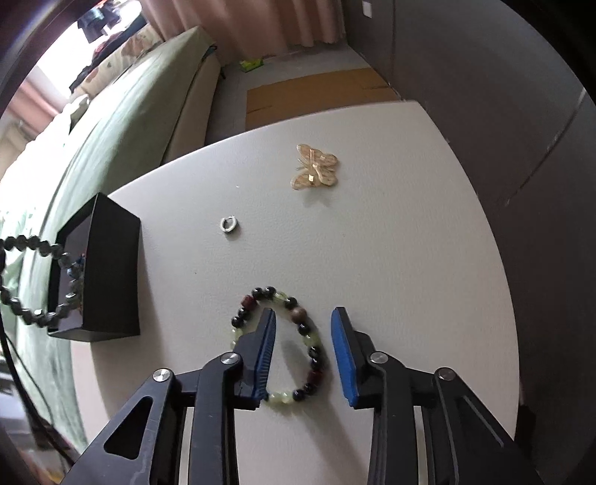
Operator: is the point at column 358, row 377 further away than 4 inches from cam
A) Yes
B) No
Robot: B
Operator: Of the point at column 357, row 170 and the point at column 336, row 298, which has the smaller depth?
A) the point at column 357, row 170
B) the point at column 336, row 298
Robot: B
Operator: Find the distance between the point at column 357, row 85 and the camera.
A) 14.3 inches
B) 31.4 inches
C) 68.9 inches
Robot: B
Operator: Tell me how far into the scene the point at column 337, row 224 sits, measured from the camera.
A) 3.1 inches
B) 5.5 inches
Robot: B
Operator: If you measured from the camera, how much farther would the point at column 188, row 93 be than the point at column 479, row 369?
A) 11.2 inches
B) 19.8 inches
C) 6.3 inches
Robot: B
